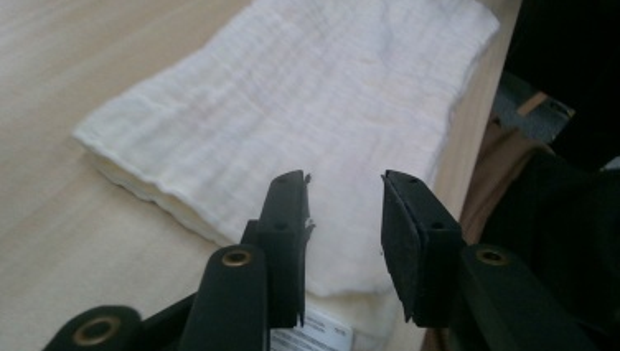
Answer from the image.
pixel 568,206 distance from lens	10 inches
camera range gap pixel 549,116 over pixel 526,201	47 inches
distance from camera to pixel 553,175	12 inches
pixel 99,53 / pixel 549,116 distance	67 inches
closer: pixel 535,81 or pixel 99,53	Pixel 99,53
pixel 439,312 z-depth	3 inches
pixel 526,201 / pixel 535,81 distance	50 inches
